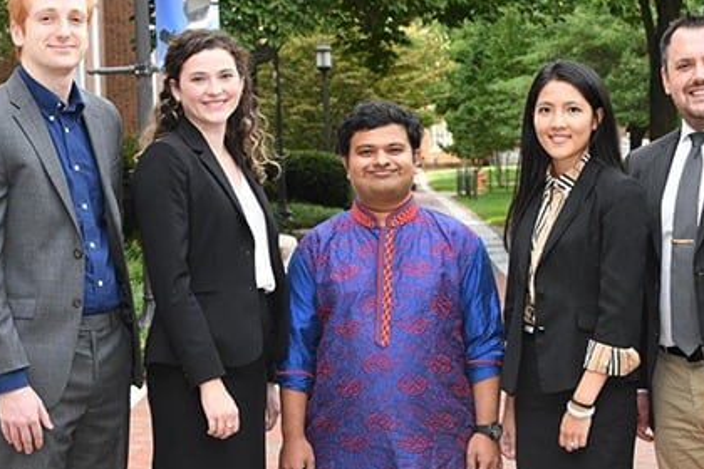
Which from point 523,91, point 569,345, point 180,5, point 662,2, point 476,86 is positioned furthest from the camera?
point 476,86

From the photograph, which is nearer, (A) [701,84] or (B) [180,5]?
(A) [701,84]

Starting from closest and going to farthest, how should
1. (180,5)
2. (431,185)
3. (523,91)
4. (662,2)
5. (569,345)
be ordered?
(569,345), (180,5), (662,2), (523,91), (431,185)

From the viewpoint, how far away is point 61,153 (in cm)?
393

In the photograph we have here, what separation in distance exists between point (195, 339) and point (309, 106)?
122 ft

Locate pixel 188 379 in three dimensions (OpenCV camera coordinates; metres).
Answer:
(-0.49, 0.43, 4.00)

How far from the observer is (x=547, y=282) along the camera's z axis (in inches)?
160

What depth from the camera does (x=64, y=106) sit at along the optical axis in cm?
399

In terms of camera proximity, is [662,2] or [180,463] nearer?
[180,463]

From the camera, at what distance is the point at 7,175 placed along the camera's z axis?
377 cm

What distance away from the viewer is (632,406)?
413 centimetres

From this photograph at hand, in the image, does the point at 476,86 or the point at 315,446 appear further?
the point at 476,86

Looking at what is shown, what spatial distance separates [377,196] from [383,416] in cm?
70

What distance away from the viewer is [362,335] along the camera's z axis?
4.23 metres

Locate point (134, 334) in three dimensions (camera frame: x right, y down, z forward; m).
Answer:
(-0.67, 0.31, 4.12)

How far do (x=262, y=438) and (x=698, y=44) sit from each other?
6.06 ft

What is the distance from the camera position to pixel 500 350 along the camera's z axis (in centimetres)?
427

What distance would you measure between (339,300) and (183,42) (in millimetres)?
949

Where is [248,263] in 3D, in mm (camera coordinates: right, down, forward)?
(-318, 90, 4117)

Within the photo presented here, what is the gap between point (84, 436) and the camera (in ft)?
13.0

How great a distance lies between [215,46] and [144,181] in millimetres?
477

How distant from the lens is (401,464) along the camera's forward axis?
4.23 meters

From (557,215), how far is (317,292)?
809 mm
